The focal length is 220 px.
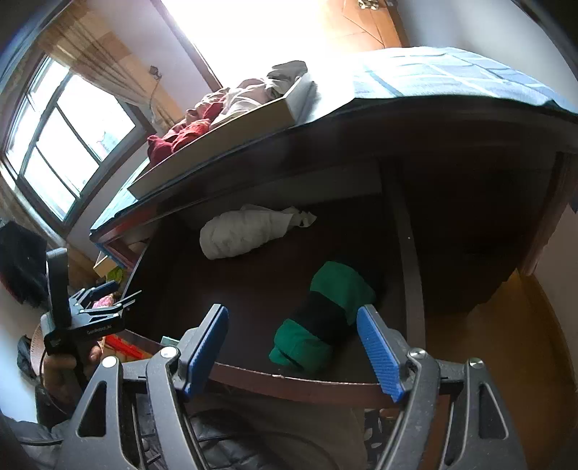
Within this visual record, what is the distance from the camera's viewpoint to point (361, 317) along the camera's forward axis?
111 mm

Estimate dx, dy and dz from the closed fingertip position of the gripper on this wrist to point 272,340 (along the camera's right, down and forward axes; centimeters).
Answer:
(-2.2, 6.4, 10.5)

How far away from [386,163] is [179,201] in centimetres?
28.9

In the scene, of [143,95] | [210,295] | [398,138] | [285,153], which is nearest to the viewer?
[398,138]

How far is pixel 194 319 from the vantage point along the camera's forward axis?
0.30 m

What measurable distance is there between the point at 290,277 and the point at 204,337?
20.2 centimetres

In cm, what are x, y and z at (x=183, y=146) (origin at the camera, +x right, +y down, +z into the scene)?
(-13.8, -13.1, 23.8)

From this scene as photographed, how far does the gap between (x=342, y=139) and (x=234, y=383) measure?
0.742 feet

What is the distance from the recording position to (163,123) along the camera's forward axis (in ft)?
3.58

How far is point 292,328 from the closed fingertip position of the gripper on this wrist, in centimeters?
7.3

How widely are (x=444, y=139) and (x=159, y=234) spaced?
465 mm

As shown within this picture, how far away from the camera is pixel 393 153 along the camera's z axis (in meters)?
0.19

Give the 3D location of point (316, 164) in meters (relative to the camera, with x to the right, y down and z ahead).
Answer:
(0.026, -0.089, 0.219)

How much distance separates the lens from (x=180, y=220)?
0.41 metres

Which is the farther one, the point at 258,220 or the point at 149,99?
the point at 149,99

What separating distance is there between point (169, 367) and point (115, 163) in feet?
6.63

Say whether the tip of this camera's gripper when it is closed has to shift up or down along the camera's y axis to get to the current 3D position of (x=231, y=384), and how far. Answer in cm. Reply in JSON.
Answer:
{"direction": "down", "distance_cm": 6.2}

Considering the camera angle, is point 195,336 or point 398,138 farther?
point 398,138

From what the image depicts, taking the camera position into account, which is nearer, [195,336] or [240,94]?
[195,336]

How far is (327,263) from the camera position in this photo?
0.23 metres

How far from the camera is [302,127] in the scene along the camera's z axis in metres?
0.18

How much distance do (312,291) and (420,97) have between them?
0.689 feet

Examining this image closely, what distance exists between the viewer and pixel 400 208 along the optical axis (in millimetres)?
183

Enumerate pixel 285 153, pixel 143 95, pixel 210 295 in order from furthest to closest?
1. pixel 143 95
2. pixel 210 295
3. pixel 285 153

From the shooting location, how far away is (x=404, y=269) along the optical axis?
148 mm

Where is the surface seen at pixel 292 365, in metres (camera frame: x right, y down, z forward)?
(0.001, 0.102, 0.177)

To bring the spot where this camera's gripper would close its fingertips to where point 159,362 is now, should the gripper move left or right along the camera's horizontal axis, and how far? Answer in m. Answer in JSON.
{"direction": "left", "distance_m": 0.049}
